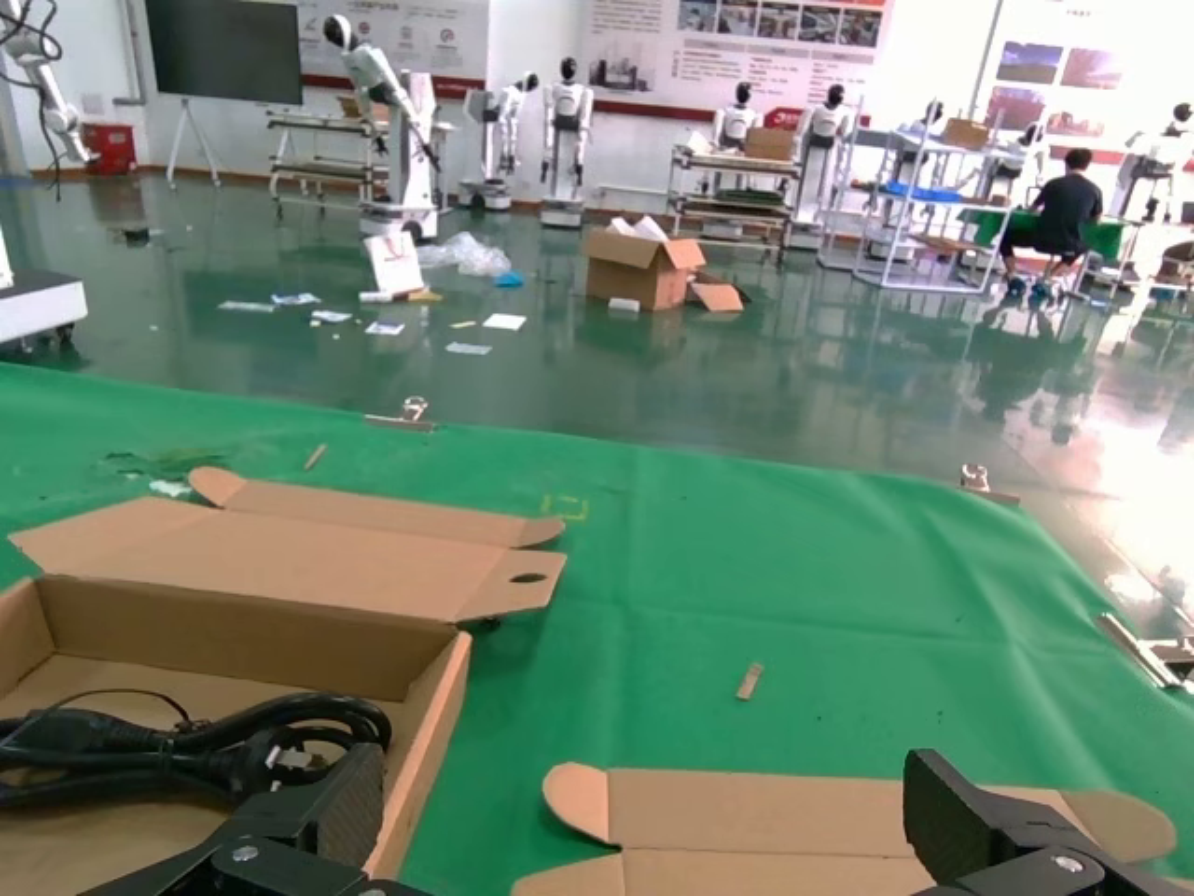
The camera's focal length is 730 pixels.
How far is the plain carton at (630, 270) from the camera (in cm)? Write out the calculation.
Real size ≈ 59.0 cm
Edge pixels: (587, 266), (687, 277)
Apparent size = √((687 − 587)² + (277 − 266)²) = 101 px
Distance = focal length × real size ÷ apparent size = 730 × 59.0 ÷ 101 = 426.4 cm
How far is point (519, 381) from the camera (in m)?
3.103
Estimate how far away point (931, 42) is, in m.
4.916
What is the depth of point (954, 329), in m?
4.254
